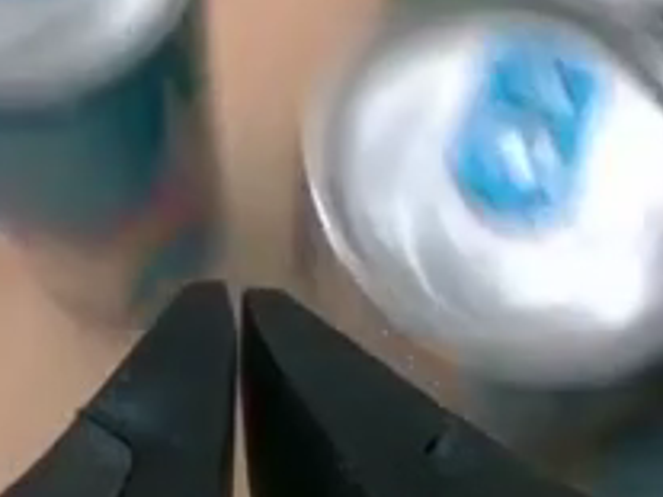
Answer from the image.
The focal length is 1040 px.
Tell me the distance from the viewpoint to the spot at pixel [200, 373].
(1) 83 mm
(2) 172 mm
1
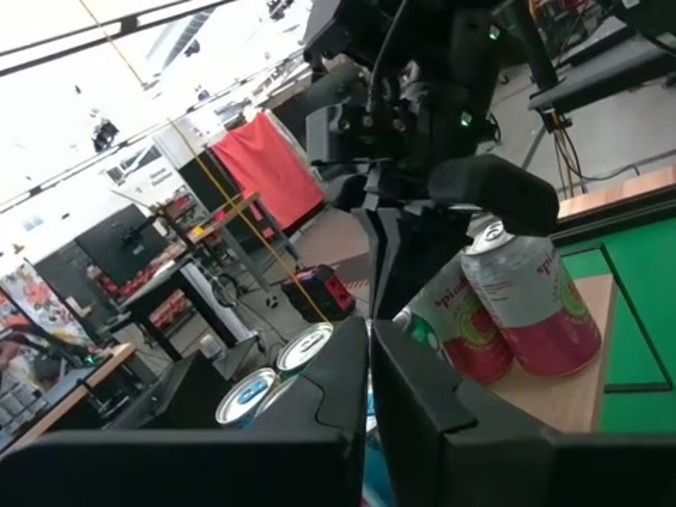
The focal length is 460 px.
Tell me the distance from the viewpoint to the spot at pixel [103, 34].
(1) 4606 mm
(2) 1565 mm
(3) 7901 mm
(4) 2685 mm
4
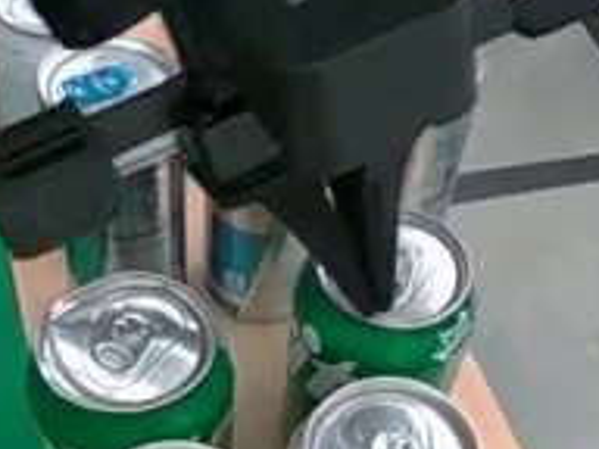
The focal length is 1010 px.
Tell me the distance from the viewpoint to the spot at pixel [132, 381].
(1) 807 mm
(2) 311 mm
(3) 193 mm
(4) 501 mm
2
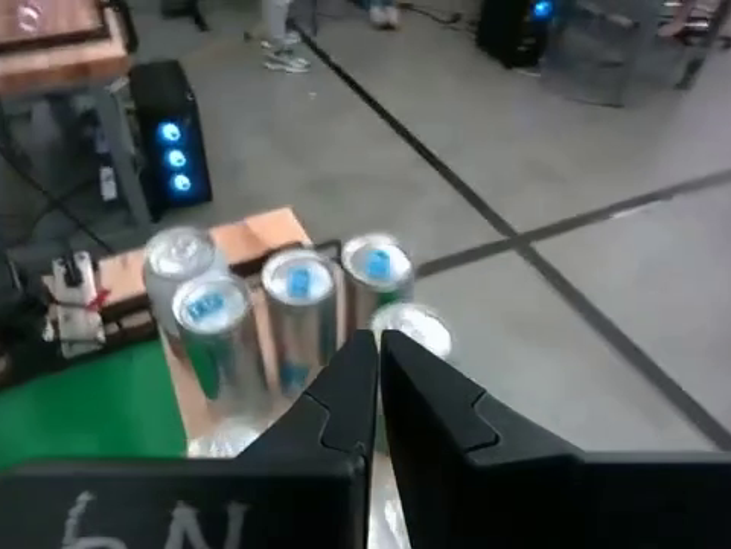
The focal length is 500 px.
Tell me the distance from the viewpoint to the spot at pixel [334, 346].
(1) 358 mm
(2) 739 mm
1
